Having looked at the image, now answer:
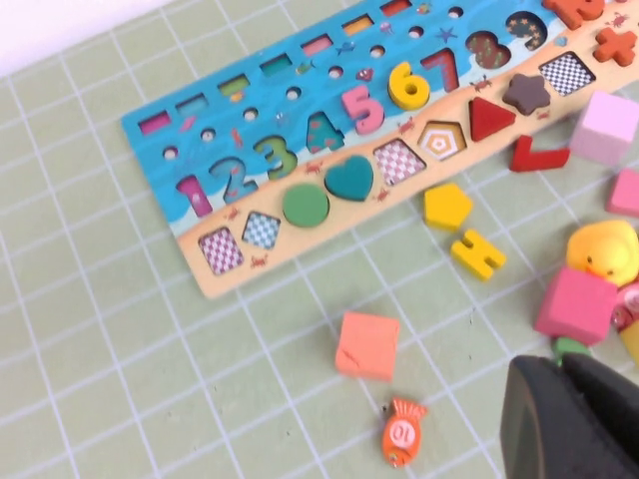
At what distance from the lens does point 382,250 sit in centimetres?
44.0

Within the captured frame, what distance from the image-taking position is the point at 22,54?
542 millimetres

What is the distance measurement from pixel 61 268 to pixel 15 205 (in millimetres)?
74

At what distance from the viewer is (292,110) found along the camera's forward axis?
49.8 cm

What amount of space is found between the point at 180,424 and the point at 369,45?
33.9 centimetres

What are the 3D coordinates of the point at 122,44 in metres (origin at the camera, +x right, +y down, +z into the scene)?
(-0.177, -0.180, 0.546)

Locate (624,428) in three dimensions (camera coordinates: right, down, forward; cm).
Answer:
(4.4, 2.7, 9.0)

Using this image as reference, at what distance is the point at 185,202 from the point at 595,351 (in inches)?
12.22

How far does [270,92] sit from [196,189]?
4.13 inches

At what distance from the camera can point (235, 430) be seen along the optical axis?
15.68 inches

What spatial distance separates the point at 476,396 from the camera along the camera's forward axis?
0.395m

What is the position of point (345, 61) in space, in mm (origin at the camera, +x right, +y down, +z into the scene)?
(21, -156, 514)

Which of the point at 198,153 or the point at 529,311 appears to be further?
the point at 198,153

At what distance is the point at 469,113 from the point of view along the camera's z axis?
1.520 ft

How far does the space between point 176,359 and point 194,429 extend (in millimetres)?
50

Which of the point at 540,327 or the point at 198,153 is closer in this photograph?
the point at 540,327

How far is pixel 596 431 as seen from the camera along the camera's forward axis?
0.282 feet

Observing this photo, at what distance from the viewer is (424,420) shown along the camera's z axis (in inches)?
15.43

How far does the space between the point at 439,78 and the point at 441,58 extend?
0.073ft

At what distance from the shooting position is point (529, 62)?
489 millimetres
